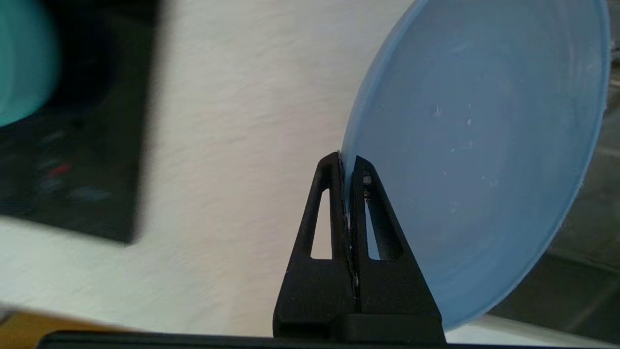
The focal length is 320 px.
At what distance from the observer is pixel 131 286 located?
310 mm

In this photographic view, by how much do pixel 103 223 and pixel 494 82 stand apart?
32.4cm

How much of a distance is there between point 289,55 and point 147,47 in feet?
0.354

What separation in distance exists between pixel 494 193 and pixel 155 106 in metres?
0.259

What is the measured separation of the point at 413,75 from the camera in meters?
0.147

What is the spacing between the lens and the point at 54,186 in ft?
0.881

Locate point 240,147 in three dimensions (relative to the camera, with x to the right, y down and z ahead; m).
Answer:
(-0.059, -0.028, 0.270)

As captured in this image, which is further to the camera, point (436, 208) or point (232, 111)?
point (232, 111)

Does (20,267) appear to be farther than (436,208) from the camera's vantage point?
Yes

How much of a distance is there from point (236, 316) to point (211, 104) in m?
0.218

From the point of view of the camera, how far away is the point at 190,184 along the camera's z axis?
0.916ft

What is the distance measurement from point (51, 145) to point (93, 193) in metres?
0.050

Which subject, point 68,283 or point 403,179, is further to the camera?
point 68,283

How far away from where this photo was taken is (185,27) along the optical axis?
233 millimetres

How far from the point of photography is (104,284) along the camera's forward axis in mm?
308

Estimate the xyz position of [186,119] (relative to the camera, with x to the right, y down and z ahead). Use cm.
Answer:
(-10.3, -5.0, 26.0)

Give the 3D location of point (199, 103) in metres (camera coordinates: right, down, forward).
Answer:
(-0.090, -0.062, 0.256)

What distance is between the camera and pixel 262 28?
0.237 meters

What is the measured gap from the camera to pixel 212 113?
0.849 ft

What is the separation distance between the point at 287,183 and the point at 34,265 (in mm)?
257

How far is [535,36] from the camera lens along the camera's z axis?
0.168 metres
